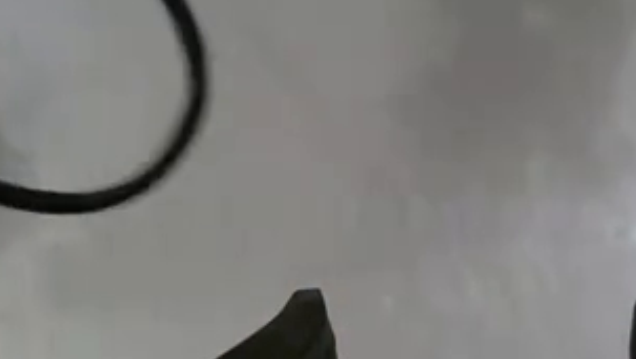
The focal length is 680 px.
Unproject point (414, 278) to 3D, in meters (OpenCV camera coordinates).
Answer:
(0.033, 0.033, 0.226)

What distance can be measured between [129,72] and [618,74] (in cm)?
20.5

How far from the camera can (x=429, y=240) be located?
0.751ft

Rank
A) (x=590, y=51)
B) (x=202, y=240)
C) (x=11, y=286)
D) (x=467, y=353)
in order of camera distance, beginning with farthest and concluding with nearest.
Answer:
(x=11, y=286)
(x=202, y=240)
(x=590, y=51)
(x=467, y=353)

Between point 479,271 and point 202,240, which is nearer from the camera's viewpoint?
point 479,271

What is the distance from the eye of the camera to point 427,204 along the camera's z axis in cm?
23.5

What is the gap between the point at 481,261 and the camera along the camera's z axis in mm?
219

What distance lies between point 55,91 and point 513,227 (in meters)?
0.218

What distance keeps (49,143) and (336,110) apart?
0.436ft

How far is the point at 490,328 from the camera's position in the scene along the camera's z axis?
0.209 m

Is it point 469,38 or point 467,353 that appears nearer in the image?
point 467,353

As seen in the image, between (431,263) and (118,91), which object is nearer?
(431,263)

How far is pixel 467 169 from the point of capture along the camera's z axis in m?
0.234

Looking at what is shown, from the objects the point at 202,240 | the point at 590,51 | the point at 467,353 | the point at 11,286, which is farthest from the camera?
the point at 11,286

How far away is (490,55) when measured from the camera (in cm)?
24.8

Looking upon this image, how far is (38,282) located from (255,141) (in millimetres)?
103

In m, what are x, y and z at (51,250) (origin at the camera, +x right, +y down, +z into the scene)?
(-0.105, 0.029, 0.292)

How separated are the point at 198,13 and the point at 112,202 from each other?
3.55 inches

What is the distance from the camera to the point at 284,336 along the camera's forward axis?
90 mm

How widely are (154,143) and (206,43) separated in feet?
0.161

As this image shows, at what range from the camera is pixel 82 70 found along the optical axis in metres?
0.327

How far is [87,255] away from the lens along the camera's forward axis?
284 millimetres

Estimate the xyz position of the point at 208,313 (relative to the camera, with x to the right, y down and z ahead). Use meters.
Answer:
(-0.038, 0.048, 0.252)
